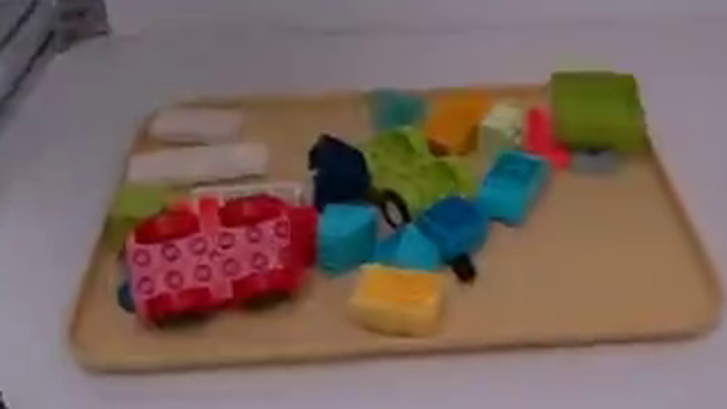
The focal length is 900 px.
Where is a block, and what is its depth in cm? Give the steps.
Location: (394, 302)
Edges: (354, 294), (442, 309)
Size in the image = √((442 - 354)² + (309 - 294)²) = 89 px
Physical size ≈ 5.0 cm
Distance = focal length · physical size / size in the image = 900 · 5.0 / 89 = 50.6 cm
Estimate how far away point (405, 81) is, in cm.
75.7
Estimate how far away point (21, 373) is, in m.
0.490
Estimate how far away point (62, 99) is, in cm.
73.9
